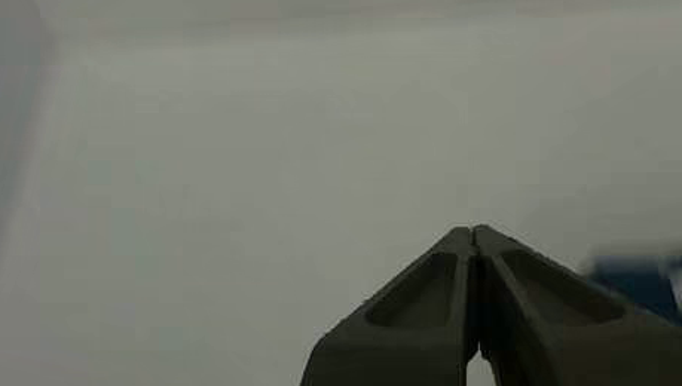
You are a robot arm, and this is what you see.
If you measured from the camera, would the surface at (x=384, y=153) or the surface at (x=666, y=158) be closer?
the surface at (x=666, y=158)

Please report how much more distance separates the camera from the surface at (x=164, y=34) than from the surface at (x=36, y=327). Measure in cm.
10.2 cm

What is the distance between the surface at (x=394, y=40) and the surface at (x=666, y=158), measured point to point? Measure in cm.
25.0 cm

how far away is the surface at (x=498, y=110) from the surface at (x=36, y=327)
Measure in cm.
37.2 cm

